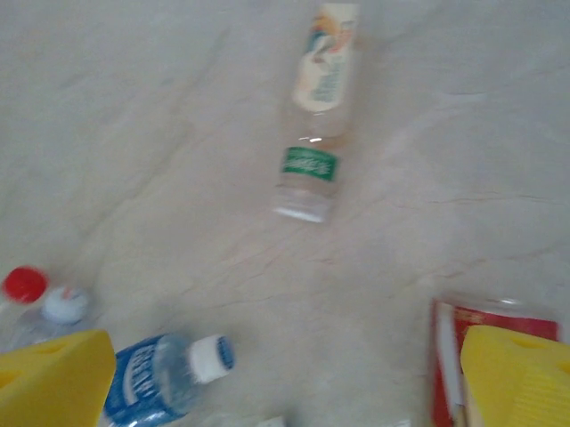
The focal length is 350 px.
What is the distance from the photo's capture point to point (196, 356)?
0.252 m

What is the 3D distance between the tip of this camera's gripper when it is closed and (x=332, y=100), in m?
0.182

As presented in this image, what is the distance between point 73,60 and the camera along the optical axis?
0.372 meters

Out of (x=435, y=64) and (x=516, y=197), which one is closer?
(x=516, y=197)

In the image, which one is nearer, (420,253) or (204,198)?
(420,253)

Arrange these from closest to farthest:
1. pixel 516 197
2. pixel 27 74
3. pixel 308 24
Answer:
1. pixel 516 197
2. pixel 308 24
3. pixel 27 74

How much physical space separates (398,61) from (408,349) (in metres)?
0.227

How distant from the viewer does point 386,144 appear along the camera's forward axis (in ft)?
0.916

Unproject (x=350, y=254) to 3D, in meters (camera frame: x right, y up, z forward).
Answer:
(0.055, -0.032, 0.277)

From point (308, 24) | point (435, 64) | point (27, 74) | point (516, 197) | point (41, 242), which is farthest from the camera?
point (27, 74)

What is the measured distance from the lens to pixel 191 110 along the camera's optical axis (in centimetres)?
32.8

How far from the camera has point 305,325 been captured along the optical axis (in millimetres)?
279

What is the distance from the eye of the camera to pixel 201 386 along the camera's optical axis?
29.1cm

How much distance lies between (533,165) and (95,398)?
0.964 feet

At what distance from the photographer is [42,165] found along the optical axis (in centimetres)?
36.7

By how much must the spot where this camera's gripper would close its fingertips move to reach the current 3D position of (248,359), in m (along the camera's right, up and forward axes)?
(-0.028, -0.085, 0.195)

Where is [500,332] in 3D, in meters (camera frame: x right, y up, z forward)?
(0.053, -0.028, 0.084)

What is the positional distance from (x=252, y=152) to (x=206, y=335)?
0.537 ft

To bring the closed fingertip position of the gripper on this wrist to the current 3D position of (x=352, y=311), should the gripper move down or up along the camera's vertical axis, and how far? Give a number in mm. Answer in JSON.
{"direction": "down", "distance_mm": 41}

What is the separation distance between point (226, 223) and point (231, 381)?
0.433 ft

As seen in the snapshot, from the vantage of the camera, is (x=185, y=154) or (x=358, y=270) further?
(x=185, y=154)

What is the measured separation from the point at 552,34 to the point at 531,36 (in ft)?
0.044

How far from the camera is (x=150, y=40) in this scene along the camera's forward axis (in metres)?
0.349

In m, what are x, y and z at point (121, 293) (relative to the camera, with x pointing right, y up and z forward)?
(-0.149, -0.073, 0.325)

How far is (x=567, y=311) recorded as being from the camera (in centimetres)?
23.7

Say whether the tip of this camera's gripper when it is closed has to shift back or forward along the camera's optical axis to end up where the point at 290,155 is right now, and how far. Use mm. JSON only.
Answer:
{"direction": "forward", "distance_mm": 157}

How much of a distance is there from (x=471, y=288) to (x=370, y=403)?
0.374ft
